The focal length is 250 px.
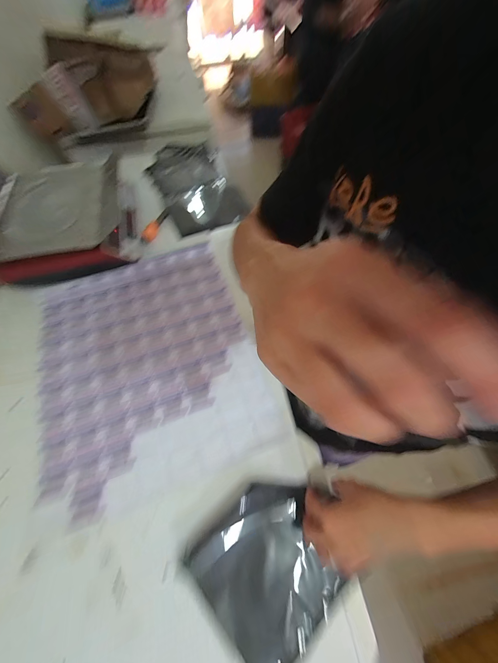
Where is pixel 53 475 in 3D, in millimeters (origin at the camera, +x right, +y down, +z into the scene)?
(-340, 251, 429)

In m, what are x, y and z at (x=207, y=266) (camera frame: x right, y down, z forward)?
(-0.110, -0.171, 0.649)

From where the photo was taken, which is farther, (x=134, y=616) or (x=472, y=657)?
(x=472, y=657)

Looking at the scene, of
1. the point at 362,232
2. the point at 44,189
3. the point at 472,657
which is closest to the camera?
the point at 362,232

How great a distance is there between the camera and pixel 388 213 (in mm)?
205

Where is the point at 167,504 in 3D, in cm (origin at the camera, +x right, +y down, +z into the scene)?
(-13.2, 28.1, 39.9)

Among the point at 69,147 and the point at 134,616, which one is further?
the point at 69,147

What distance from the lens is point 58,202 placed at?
658mm

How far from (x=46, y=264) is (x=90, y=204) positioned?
0.214 meters

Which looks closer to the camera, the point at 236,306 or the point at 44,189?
the point at 236,306

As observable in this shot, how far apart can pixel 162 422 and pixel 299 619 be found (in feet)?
1.158

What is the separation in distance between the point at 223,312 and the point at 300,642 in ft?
1.791

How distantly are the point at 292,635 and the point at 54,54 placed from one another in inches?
73.04

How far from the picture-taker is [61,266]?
573 mm

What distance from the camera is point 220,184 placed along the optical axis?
794mm

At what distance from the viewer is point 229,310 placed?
585mm

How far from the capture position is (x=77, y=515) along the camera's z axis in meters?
0.394

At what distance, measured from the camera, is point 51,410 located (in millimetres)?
479

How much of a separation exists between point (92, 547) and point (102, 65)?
135.8 centimetres

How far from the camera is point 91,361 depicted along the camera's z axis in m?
0.527

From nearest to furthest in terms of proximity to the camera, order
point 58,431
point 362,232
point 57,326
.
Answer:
point 362,232 → point 58,431 → point 57,326

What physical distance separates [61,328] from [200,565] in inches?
21.30

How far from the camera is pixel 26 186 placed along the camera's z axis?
644 millimetres
